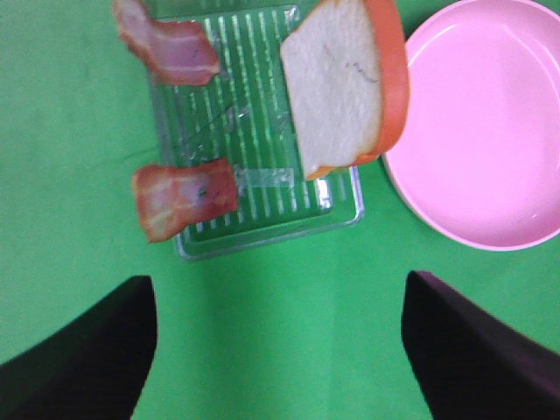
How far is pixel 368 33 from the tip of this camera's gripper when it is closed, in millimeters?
163

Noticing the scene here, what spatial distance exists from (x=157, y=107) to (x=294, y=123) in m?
0.11

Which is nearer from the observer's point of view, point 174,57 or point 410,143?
point 174,57

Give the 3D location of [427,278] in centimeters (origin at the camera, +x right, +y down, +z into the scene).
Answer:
(3.8, 2.3, 11.2)

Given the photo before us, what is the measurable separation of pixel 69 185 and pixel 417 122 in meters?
0.28

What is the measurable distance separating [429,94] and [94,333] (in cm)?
34.6

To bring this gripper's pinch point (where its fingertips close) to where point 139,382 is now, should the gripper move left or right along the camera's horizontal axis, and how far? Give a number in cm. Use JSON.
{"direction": "left", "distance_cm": 3.4}

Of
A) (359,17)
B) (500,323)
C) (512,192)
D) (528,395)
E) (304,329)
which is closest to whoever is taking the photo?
(528,395)

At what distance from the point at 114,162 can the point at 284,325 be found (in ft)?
0.60

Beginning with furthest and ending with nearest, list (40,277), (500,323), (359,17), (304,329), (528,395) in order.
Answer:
(304,329) > (40,277) > (359,17) > (500,323) > (528,395)

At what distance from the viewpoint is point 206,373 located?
1.097 feet

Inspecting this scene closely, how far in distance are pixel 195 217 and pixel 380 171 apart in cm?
15.9

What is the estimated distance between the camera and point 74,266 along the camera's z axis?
318 millimetres

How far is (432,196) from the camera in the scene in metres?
0.36

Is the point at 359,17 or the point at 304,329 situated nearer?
the point at 359,17

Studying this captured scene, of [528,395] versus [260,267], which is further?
[260,267]

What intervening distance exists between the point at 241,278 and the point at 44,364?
269 millimetres

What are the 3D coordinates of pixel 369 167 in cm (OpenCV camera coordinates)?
(7.7, -2.0, 36.4)

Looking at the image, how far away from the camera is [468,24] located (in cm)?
36.9

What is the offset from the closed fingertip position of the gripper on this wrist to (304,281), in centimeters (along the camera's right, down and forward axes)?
(2.1, 4.2, 23.0)

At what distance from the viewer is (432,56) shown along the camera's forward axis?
1.200 ft

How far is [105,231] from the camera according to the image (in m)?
0.32

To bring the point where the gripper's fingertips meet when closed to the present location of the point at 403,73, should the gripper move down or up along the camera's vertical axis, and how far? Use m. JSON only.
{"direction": "up", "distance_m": 0.093}

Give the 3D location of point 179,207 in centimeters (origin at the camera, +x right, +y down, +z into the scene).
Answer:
(-6.9, 1.2, 30.1)

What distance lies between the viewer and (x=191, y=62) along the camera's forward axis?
0.34 m

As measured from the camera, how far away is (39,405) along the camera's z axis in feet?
0.21

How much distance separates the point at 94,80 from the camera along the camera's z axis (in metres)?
0.33
